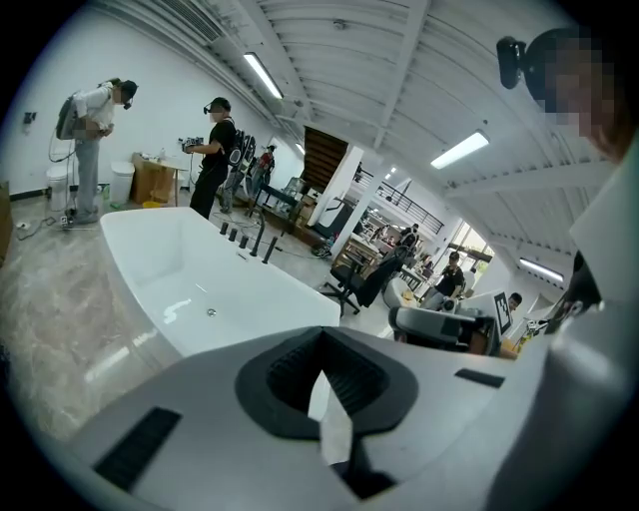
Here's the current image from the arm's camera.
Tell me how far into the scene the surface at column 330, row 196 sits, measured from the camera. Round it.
363 cm
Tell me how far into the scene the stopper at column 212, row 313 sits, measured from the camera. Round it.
84 cm
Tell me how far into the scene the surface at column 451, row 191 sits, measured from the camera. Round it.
226 cm
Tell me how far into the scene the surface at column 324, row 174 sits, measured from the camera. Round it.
430 cm
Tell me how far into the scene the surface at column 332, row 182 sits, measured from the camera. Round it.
322 cm
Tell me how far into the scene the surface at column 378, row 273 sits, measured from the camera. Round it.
145 cm
